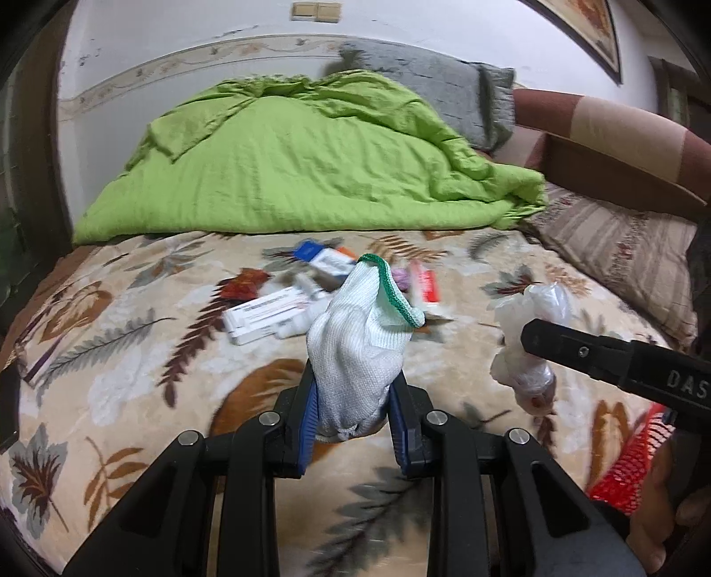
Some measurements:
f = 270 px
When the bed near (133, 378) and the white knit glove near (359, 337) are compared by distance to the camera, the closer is the white knit glove.
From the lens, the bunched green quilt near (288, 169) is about 22 inches away.
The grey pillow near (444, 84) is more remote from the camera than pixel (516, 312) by 22 inches.
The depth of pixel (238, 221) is 20 inches.
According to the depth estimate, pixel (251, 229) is 20 inches from the camera.
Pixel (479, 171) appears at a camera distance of 24 inches.
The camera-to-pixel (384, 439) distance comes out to 8 inches.
